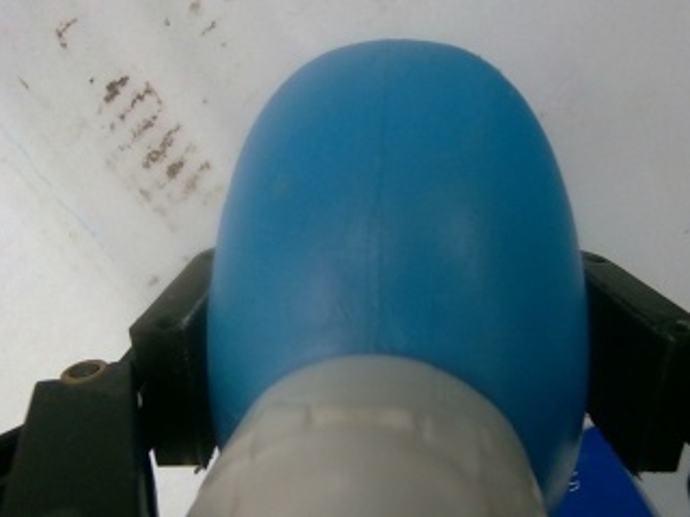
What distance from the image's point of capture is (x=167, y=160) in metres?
0.225

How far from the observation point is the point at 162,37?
0.209 metres

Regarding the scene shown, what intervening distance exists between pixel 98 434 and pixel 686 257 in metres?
0.229

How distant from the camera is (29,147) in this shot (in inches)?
9.19

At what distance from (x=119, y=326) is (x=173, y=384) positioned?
0.206 meters

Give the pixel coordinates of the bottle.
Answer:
[395, 203]

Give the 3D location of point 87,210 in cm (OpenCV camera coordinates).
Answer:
(-13.1, -2.5, 23.8)

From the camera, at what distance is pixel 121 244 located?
24.1 cm

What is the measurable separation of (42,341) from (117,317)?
0.052m

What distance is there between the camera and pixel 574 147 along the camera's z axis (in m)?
0.195

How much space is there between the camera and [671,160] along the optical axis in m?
0.190

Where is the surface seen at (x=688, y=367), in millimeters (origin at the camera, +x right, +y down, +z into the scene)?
(52, 17, 70)

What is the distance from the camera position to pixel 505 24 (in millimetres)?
187

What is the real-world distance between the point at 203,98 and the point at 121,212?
73 mm

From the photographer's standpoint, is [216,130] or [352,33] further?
[216,130]

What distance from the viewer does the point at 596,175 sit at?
7.72 inches

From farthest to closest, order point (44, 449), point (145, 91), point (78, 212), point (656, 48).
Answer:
point (78, 212) > point (145, 91) > point (656, 48) > point (44, 449)

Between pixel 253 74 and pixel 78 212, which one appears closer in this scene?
pixel 253 74
